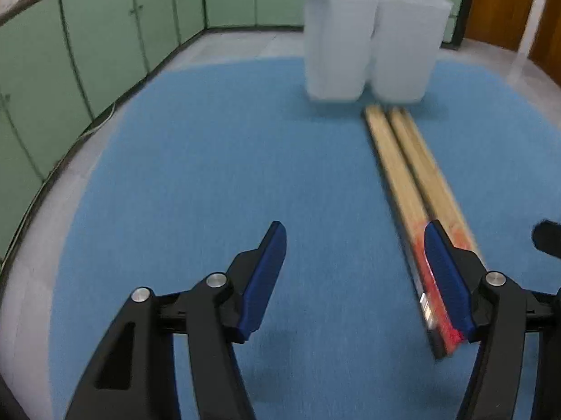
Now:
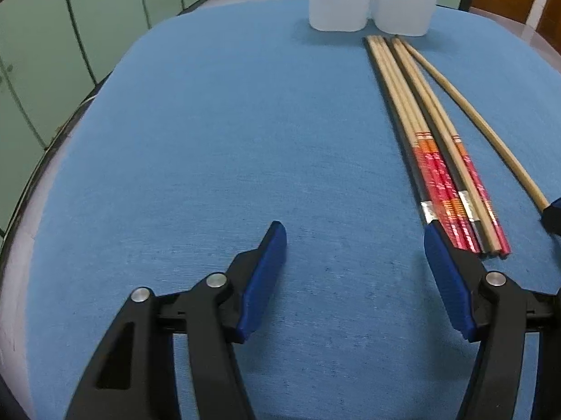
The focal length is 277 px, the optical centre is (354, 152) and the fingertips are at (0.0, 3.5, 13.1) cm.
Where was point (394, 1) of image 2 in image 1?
[391, 65]
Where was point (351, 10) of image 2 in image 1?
[347, 79]
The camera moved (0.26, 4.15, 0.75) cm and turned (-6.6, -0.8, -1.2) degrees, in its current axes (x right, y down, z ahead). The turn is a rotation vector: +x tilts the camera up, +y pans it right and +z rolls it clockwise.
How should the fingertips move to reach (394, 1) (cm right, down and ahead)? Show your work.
Same point in image 1: (391, 65)
Lens distortion: too large to triangulate
Depth: about 26.4 cm
Right of the camera: about 4.3 cm
Down from the camera: about -16.3 cm
Offset = (right, down, depth) - fingertips = (4.3, -16.3, 26.4) - (0.0, 3.5, 13.1) = (4.3, -19.8, 13.3) cm
Between the fingers? no
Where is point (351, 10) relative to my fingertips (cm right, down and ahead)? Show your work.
Same point in image 1: (347, 79)
Lens distortion: too large to triangulate
Depth: about 26.6 cm
Right of the camera: about -0.3 cm
Down from the camera: about -15.1 cm
Offset = (right, down, depth) - fingertips = (-0.3, -15.1, 26.6) - (0.0, 3.5, 13.1) = (-0.3, -18.6, 13.5) cm
Between the fingers? no
